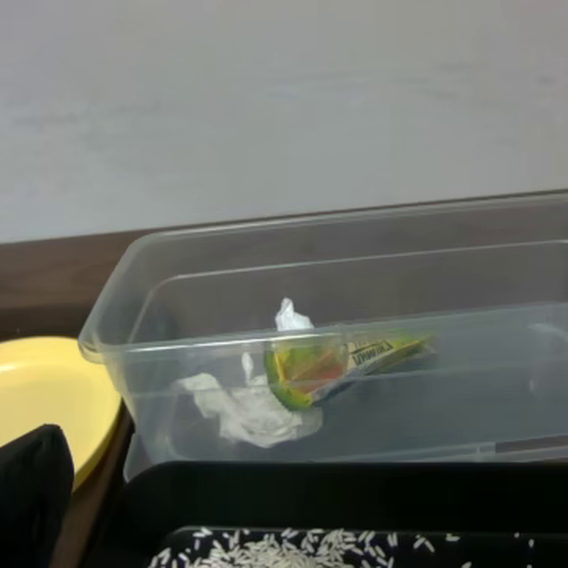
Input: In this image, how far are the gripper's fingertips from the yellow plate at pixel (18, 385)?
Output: about 365 millimetres
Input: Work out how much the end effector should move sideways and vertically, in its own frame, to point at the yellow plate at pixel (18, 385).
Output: left: 223 millimetres / down: 159 millimetres
